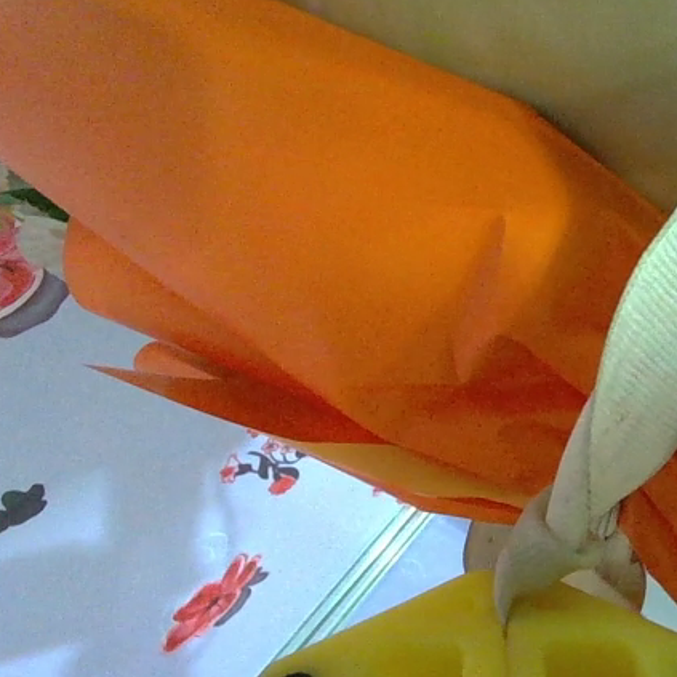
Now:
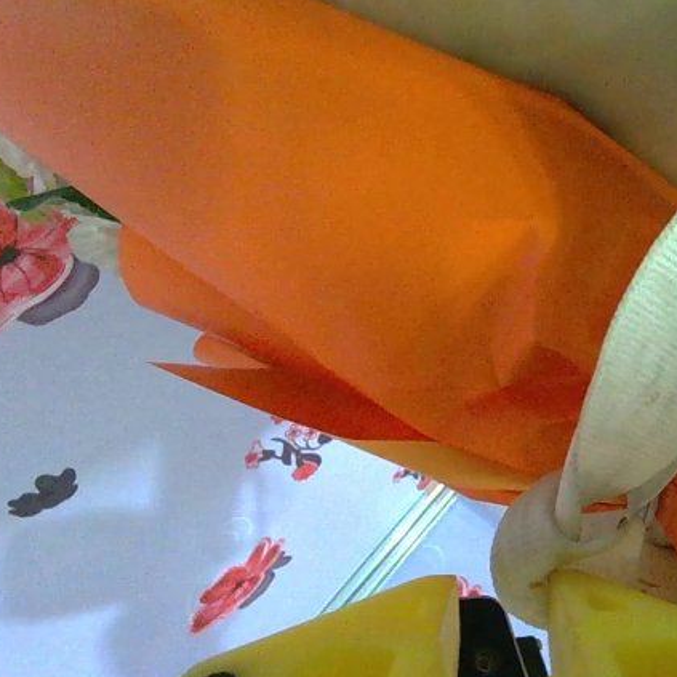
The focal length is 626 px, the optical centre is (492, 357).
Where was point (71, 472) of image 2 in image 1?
[39, 488]
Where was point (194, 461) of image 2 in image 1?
[167, 476]
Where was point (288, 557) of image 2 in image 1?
[265, 573]
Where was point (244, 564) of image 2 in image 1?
[219, 580]
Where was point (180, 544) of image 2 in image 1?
[152, 561]
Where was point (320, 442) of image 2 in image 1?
[298, 456]
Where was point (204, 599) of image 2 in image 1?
[177, 617]
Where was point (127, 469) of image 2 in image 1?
[97, 485]
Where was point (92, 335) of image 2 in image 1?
[61, 347]
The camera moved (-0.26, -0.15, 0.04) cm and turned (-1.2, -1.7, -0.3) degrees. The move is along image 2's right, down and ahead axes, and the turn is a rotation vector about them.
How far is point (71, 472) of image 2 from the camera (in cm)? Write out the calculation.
Match in image 1: (39, 488)
Lens distortion: too large to triangulate
Depth ~ 42.2 cm
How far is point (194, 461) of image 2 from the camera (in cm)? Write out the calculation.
Match in image 1: (167, 476)
Lens distortion: small
Without the rotation = (167, 476) rotated by (1.2, 1.7, 0.3) degrees = (191, 459)
Disparity in x = 191 - 194 = -3 px, too small to triangulate
Depth ~ 50.3 cm
